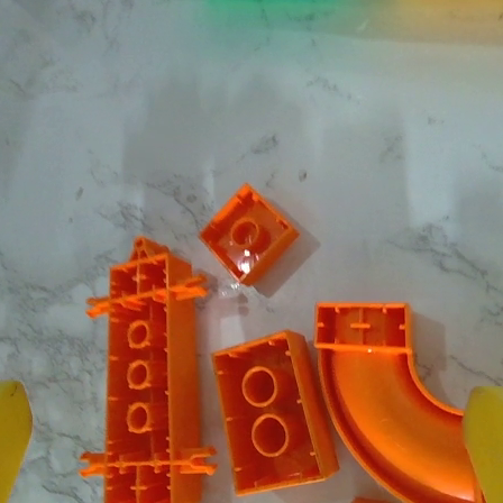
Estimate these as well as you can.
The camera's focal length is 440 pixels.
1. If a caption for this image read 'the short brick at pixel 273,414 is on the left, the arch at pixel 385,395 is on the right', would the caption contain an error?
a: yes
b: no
b
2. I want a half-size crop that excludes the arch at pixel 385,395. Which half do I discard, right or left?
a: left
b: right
b
